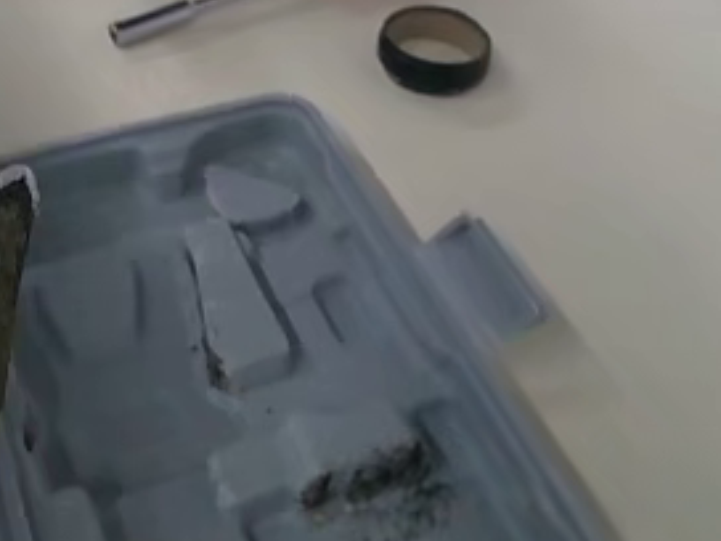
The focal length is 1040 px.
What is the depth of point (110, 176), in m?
0.317
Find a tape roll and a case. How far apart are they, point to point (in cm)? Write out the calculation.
Tape roll: at (436, 49), depth ~ 39.6 cm
Case: at (239, 481), depth ~ 24.3 cm
Difference in the image plane ~ 13.2 cm
Depth difference = 39.6 - 24.3 = 15.3 cm
Distance = sqrt(difference in the image plane**2 + depth difference**2) = sqrt(13.2**2 + 15.3**2) = 20.2 cm
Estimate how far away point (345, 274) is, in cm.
29.3
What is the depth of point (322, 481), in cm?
24.2
